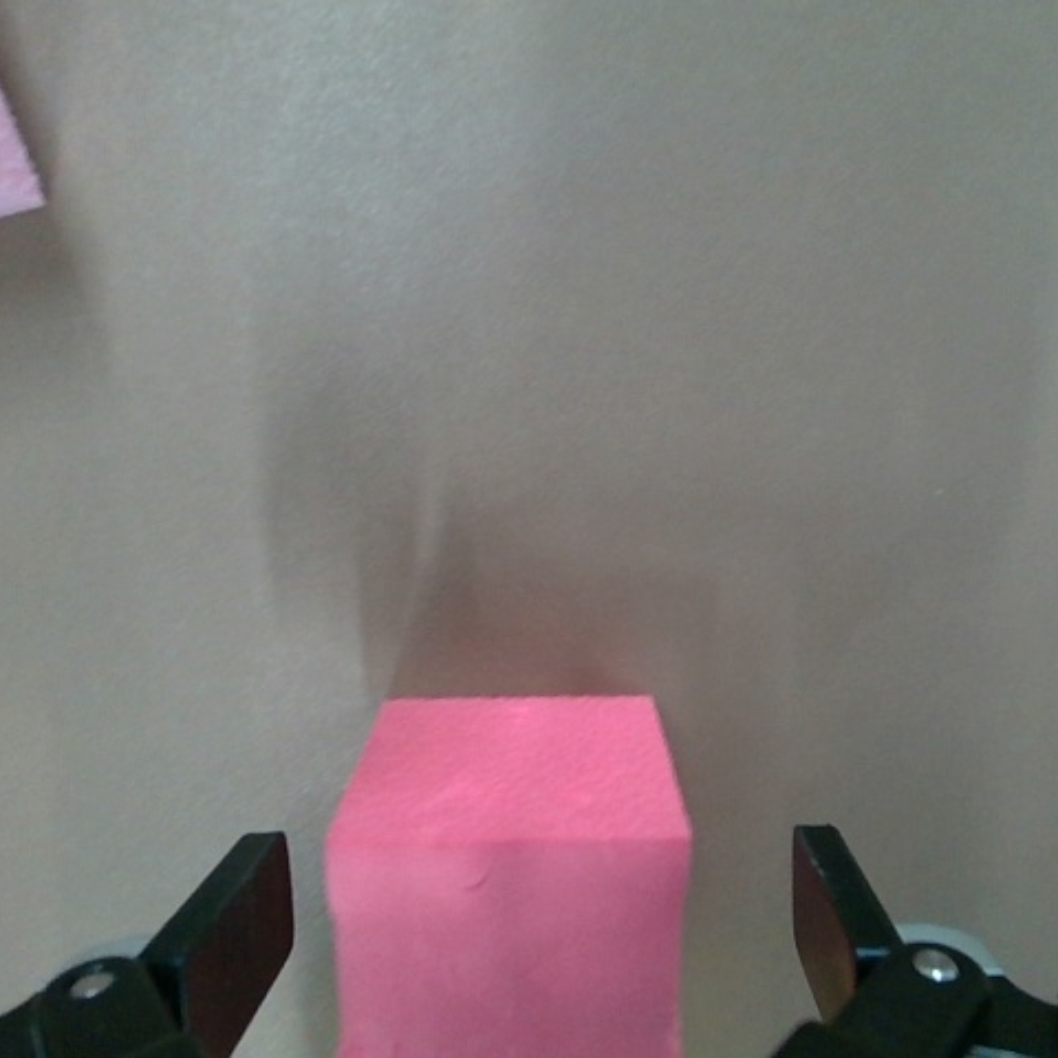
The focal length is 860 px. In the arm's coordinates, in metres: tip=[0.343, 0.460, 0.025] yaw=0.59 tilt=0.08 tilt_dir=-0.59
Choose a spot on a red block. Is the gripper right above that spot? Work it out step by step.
Red block: at (516, 770)
Going straight down, the gripper lands at: (542, 842)
Error right in the image ≈ -0.004 m
Error up in the image ≈ 0.019 m
Image right, in the arm's axes = (cos(yaw), sin(yaw)) = (cos(0.59), sin(0.59)) = (0.831, 0.556)
Image up, in the arm's axes = (-sin(yaw), cos(yaw)) = (-0.556, 0.831)
Move = error right * image right + error up * image up = -0.004 * (0.831, 0.556) + 0.019 * (-0.556, 0.831) = (-0.014, 0.014) m
Goal = tip + move = (0.343, 0.460) + (-0.014, 0.014) = (0.329, 0.474) m
Length of the move = sqrt((-0.014)^2 + 0.014^2) = 0.01980 m
Lined up (within 0.02 m)? 0.01980 < 0.02, so yes
